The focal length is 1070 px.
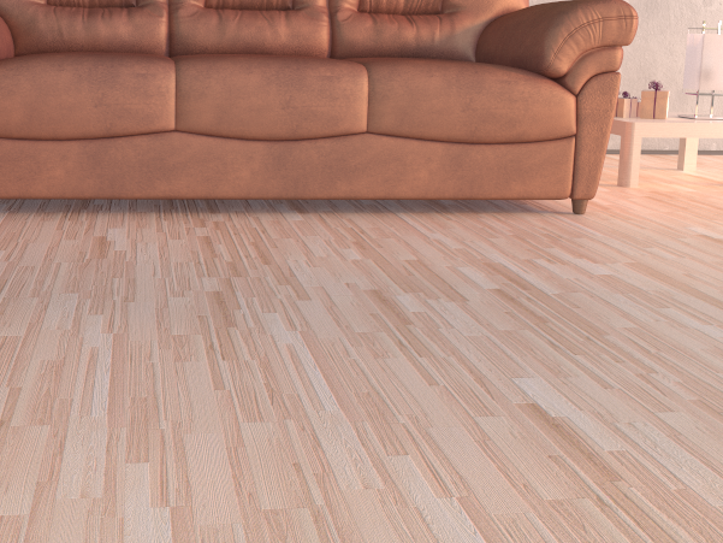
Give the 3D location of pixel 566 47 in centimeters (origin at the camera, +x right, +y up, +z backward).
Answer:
(60, 66, -318)

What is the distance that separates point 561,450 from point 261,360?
54 cm

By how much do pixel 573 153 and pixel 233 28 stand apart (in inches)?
46.9

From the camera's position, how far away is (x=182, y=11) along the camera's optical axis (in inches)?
140

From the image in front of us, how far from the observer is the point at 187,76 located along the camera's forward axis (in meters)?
2.98

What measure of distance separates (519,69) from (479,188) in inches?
15.1

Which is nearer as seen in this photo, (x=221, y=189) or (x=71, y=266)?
(x=71, y=266)

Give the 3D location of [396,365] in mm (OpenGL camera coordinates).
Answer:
(56, -152, -1756)

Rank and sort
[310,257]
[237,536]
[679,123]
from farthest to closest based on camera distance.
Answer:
[679,123]
[310,257]
[237,536]

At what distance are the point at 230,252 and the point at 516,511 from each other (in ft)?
4.81

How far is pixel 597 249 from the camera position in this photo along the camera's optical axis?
279cm

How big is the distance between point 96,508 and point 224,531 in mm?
153

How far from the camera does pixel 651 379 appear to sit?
1745mm

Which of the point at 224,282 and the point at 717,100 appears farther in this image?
the point at 717,100

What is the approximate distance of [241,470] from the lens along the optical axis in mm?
1311

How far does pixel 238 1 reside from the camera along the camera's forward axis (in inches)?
144

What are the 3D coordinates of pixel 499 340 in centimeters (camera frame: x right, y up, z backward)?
(24, -12, -193)

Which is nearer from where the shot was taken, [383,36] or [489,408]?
[489,408]

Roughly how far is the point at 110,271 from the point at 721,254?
1535mm

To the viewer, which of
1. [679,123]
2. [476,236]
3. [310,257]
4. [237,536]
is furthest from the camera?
[679,123]

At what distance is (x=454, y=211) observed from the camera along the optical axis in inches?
131

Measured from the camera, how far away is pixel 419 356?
181 cm

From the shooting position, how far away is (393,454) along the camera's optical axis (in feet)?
4.55
